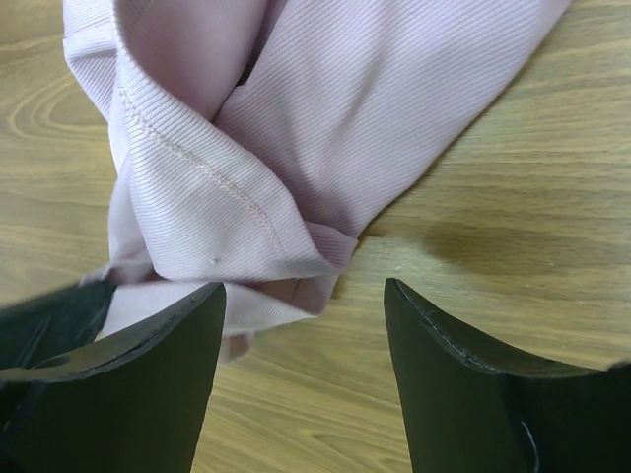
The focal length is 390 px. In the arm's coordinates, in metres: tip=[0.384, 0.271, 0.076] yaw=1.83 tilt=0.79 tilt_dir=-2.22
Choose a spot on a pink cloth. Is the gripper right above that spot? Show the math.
Pink cloth: pixel (250, 186)
Going straight down, the gripper lands at: (335, 269)
Gap right in the image ≈ -0.020 m
Gap up in the image ≈ 0.038 m
Image right, in the arm's axes = (cos(yaw), sin(yaw)) = (cos(1.83), sin(1.83)) = (-0.256, 0.967)
Image up, in the arm's axes = (-sin(yaw), cos(yaw)) = (-0.967, -0.256)
Move = gap right × image right + gap up × image up = -0.020 × (-0.256, 0.967) + 0.038 × (-0.967, -0.256) = (-0.032, -0.029) m
Target = tip + move = (0.384, 0.271) + (-0.032, -0.029) = (0.352, 0.242) m
Distance to move = √((-0.032)² + (-0.029)²) = 0.043 m
Lined up (within 0.02 m)? 0.043 ≥ 0.02, so no
